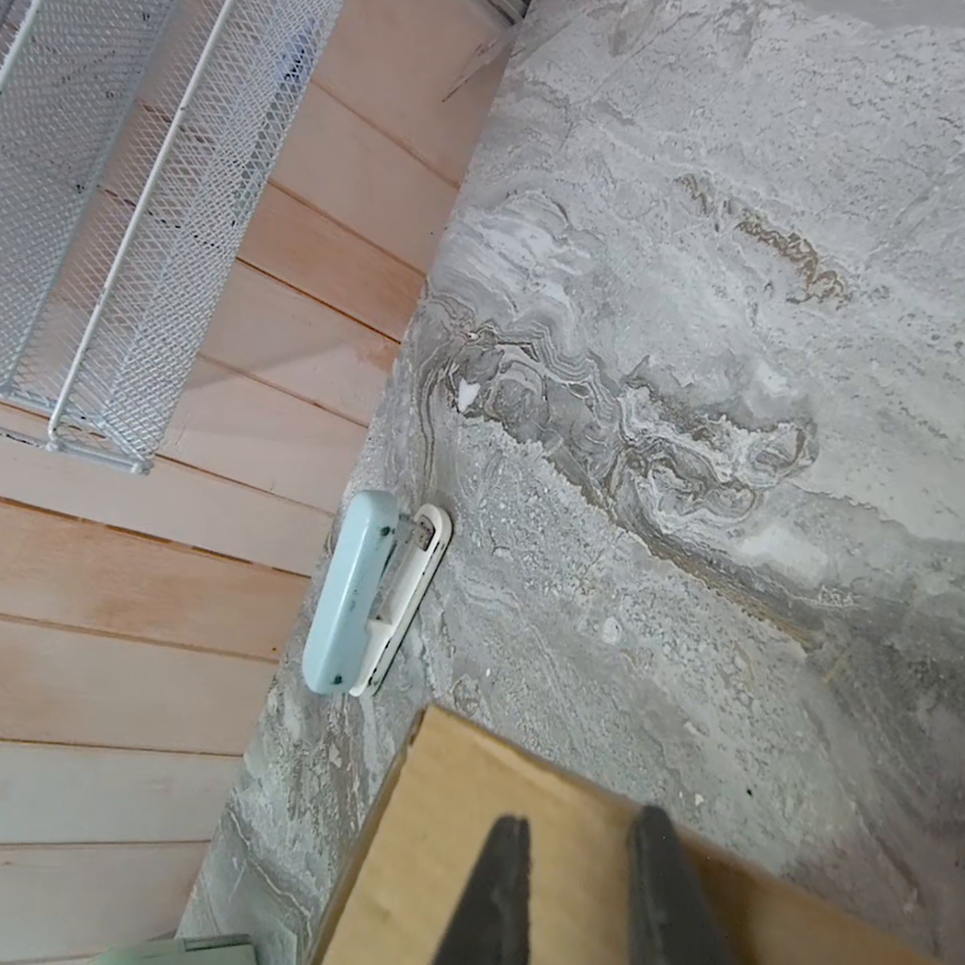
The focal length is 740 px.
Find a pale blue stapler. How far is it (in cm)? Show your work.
Pixel: (390, 547)
Edges: (346, 690), (401, 512)
Size in the image = √((401 - 346)² + (690 - 512)²) = 186 px
Real size ≈ 10.0 cm
Depth = focal length × real size / size in the image = 740 × 10.0 / 186 = 39.8 cm
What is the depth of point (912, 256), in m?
0.268
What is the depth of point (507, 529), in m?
0.381
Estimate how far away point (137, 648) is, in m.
0.517
